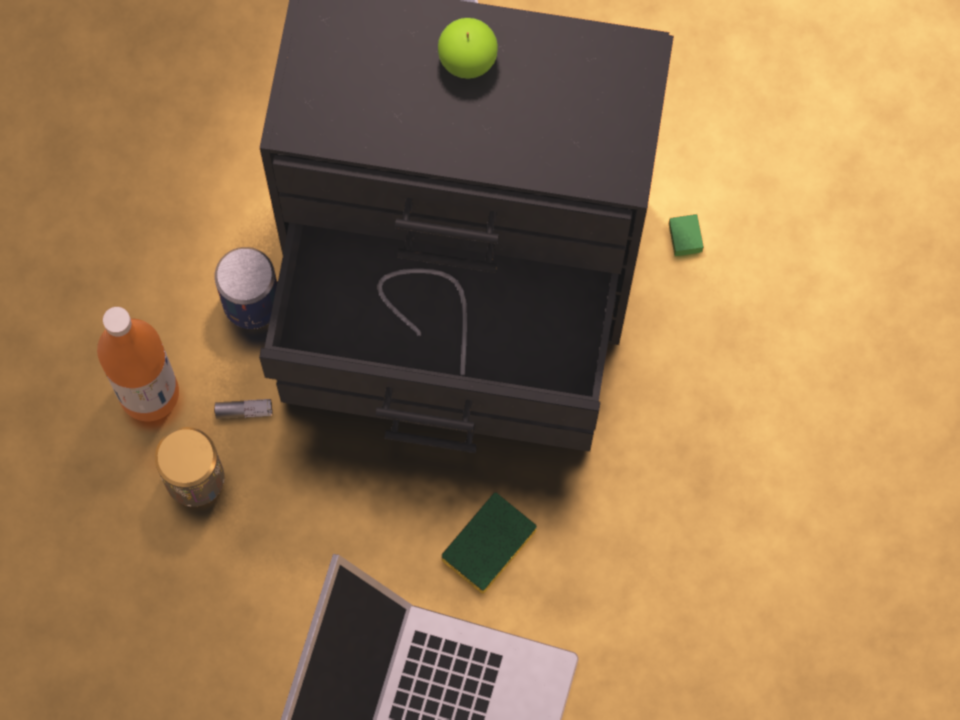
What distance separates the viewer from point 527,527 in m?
3.010

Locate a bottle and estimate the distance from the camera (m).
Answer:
(137,366), 2.880 m

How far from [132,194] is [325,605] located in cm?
65.4

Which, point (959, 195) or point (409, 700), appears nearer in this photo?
point (409, 700)

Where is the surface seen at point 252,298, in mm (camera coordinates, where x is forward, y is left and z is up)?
(3004, 277, 75)

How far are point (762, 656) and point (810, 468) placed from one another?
244mm

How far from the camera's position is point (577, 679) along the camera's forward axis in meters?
2.984

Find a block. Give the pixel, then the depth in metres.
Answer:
(686, 235), 3.126 metres

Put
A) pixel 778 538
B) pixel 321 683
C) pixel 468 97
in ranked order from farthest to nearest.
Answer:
pixel 778 538, pixel 321 683, pixel 468 97

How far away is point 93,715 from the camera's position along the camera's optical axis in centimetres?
296.8

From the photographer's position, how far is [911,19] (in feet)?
10.614

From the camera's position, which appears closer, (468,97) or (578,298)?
(468,97)

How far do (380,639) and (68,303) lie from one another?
0.596m

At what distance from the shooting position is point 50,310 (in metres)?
3.113

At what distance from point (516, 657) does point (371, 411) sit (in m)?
0.350

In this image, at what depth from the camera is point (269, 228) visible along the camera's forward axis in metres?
3.146

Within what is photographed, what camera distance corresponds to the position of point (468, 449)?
3005mm

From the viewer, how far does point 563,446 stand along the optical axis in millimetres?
3049

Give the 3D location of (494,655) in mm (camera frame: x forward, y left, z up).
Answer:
(2978, -18, -357)
